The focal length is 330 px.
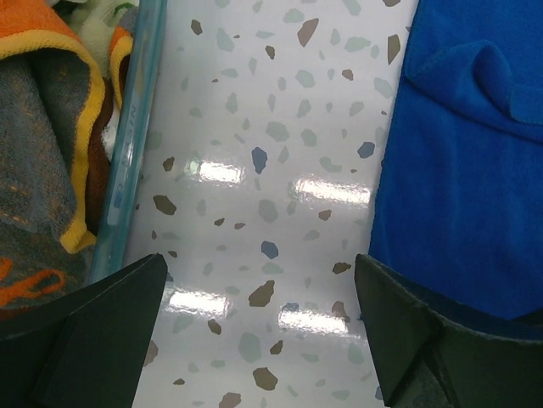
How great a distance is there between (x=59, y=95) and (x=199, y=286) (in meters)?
0.162

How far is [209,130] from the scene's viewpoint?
27.2 centimetres

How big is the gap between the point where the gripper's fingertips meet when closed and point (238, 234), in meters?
0.122

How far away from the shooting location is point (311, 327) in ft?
0.871

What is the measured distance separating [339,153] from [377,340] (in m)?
0.181

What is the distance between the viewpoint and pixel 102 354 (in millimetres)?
93

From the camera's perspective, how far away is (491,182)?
27.2cm

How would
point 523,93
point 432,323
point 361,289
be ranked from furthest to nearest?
point 523,93
point 361,289
point 432,323

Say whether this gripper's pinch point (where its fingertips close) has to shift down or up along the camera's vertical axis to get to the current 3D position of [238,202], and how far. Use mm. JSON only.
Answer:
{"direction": "up", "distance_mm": 28}

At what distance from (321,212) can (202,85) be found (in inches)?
5.67

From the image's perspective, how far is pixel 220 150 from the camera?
0.889 feet

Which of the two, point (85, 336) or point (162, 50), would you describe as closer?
point (85, 336)

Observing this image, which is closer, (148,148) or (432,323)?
(432,323)

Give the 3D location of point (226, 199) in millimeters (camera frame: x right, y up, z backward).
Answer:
(-41, 6, -269)

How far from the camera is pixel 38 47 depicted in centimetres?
14.7

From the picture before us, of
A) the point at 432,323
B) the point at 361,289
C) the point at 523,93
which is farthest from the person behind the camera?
the point at 523,93

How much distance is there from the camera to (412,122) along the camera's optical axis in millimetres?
272

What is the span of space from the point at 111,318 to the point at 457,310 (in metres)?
0.098

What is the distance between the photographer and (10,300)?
0.210 meters

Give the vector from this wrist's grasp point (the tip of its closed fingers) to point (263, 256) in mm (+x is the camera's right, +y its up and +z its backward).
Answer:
(-3, -15, -119)

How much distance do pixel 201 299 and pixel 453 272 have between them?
20.6 centimetres

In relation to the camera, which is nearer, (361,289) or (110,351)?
(110,351)

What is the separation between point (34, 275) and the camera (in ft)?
0.694

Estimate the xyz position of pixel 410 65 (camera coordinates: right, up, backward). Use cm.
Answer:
(11.0, 11.7, -27.0)

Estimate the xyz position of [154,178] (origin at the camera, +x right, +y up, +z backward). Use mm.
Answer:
(-100, 23, -269)

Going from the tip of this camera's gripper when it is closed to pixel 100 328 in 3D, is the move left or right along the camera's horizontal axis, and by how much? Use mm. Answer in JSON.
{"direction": "left", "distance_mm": 41}

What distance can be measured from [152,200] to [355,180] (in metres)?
0.167
